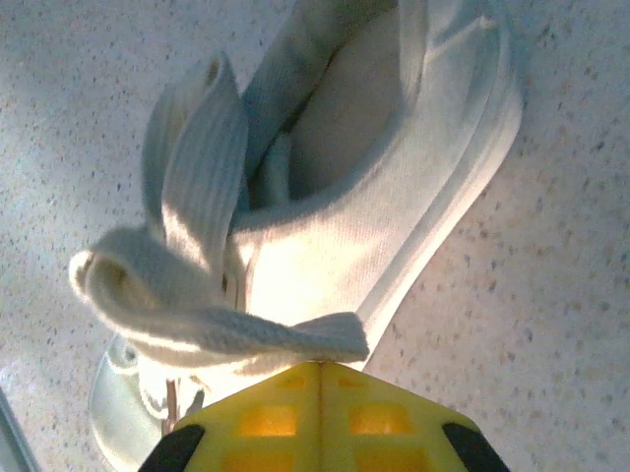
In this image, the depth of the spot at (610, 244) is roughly 13.6 cm.
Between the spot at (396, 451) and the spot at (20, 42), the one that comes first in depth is the spot at (396, 451).
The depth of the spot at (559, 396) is 14.1 cm.
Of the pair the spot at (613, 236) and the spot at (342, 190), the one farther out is the spot at (613, 236).
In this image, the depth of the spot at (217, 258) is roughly 9.7 cm.
